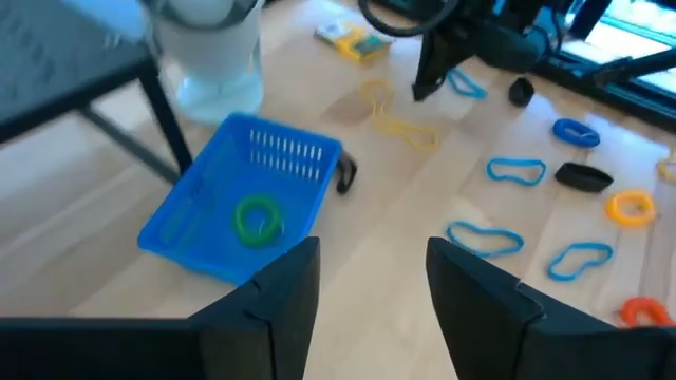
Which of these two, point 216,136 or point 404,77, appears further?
point 404,77

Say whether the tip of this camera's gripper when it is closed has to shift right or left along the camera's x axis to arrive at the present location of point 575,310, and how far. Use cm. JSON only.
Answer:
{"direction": "right", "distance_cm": 3.4}

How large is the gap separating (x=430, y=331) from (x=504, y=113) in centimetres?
32.7

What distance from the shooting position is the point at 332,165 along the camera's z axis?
0.996 feet

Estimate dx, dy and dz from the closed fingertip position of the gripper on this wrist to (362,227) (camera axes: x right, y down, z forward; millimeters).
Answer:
(11, 14, 224)

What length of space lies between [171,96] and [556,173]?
47.2 centimetres

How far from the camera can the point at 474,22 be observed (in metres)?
0.335

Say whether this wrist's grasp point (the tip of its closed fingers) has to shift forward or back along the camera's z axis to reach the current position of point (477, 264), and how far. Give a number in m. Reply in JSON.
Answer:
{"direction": "back", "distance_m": 0.025}

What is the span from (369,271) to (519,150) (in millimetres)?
260

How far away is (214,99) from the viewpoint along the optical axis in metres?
0.406

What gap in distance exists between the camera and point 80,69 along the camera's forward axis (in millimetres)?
198

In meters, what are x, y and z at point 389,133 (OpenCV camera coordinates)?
(0.059, -0.073, 0.418)

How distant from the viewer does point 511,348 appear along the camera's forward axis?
0.204 feet

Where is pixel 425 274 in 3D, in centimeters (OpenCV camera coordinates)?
(7.6, 7.4, 30.9)

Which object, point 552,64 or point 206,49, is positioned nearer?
point 206,49

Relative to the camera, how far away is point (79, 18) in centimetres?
22.8

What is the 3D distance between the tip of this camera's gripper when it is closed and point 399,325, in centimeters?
19.5

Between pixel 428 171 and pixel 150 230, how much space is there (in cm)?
28.0

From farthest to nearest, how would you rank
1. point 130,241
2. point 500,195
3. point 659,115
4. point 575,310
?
1. point 659,115
2. point 500,195
3. point 130,241
4. point 575,310

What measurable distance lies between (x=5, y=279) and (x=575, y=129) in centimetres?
62.9

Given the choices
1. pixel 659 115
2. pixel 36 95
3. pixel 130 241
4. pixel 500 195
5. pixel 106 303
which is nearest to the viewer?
pixel 36 95

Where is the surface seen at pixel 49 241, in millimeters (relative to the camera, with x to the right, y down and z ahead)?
(-254, 42, 294)

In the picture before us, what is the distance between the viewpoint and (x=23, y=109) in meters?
0.175

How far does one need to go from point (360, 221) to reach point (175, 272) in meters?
0.172

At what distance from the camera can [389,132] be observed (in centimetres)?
41.9

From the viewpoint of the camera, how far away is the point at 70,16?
0.228 meters

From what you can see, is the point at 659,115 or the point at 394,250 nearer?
the point at 394,250
